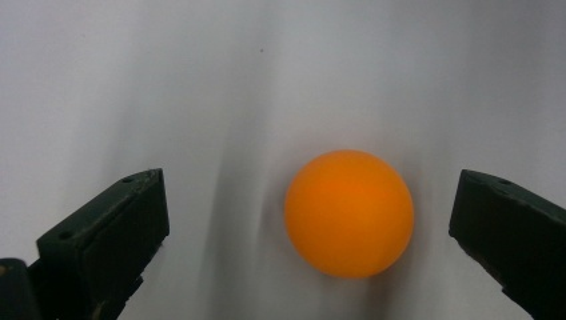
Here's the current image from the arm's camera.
Depth estimate for the orange ball located at (349, 214), please. I need it in cm.

7.7 cm

Given the point at (146, 223) and the point at (196, 232), return the one closer to the camera.

the point at (146, 223)

What's the camera's distance to the point at (297, 103), in cm?

12.3 cm

For this image, determine the depth of the point at (437, 123). I need it in cm.

11.6 cm

Give me the depth of the point at (467, 104). I need it in cm.

11.6 cm

Measure how far the orange ball located at (349, 214) and the point at (467, 104) are from each other. I need it in cm.

7.8 cm

How far is the point at (317, 180) from the point at (146, 223), in cm?

4.7 cm

